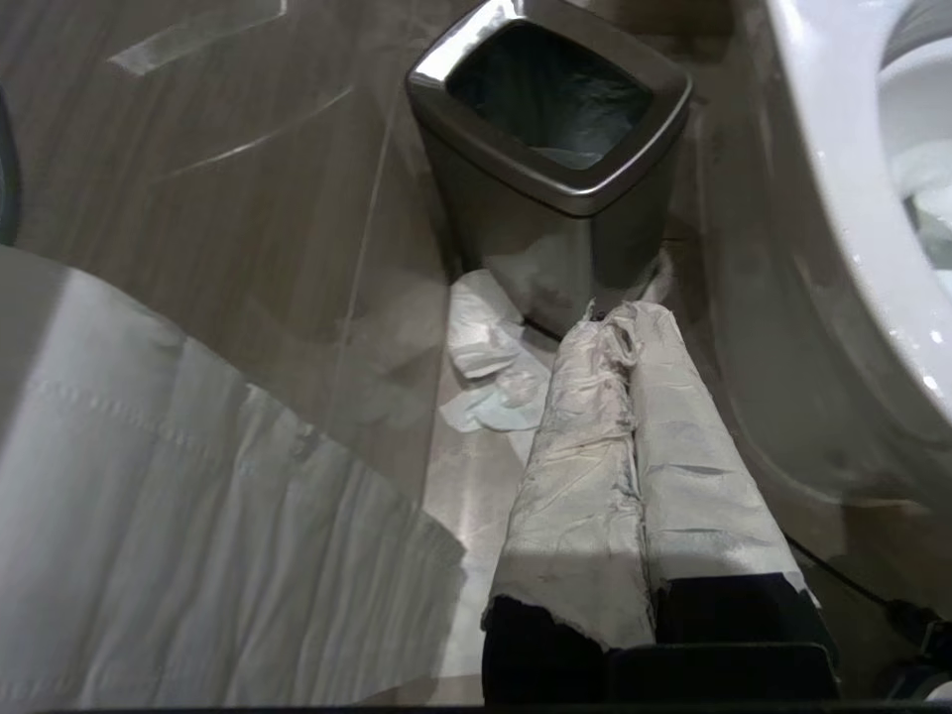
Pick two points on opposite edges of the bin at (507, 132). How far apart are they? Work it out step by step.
True size ~ 28.6 cm
Edges: (409, 72), (663, 229)
Size in pixels = sqrt((663 - 409)**2 + (229 - 72)**2) = 299 px
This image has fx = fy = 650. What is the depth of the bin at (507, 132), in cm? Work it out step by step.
Depth = focal length * true size / size in pixels = 650 * 28.6 / 299 = 62.2 cm
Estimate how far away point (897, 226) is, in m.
0.34
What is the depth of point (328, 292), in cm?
44.7
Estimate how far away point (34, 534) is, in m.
0.12
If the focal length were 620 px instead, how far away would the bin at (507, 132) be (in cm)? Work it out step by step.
Depth = focal length * true size / size in pixels = 620 * 28.6 / 299 = 59.3 cm
